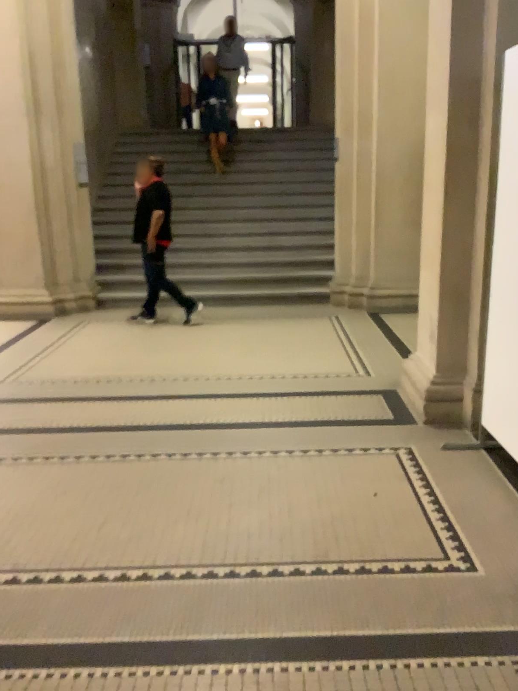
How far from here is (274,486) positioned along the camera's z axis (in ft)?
10.7

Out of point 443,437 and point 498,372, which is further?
point 443,437

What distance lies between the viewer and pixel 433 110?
12.5 ft

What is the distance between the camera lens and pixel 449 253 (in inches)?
153

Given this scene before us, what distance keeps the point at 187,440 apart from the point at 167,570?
1.36 metres

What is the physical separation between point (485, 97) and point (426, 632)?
262 cm

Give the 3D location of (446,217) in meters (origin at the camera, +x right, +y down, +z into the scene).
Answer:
(1.05, -0.72, 3.87)

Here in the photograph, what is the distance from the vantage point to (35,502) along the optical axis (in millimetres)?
3155

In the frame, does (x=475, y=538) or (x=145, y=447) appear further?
(x=145, y=447)

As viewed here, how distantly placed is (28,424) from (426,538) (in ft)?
8.20

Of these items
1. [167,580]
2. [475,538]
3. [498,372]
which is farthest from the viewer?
[498,372]

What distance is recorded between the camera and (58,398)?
4.57m

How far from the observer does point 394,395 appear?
449 centimetres

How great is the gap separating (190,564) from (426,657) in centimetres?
94

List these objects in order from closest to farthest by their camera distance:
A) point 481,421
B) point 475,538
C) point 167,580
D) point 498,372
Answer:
1. point 167,580
2. point 475,538
3. point 498,372
4. point 481,421

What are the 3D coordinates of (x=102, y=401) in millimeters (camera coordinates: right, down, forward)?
(-1013, 368, 4513)

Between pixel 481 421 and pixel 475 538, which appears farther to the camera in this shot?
pixel 481 421

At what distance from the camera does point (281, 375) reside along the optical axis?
4.93 m

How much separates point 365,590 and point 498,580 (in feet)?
1.57

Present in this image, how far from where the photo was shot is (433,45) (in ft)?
12.2

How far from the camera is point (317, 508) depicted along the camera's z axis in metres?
3.02

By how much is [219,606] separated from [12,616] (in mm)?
690

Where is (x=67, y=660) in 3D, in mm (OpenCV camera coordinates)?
(-582, 959, 2099)
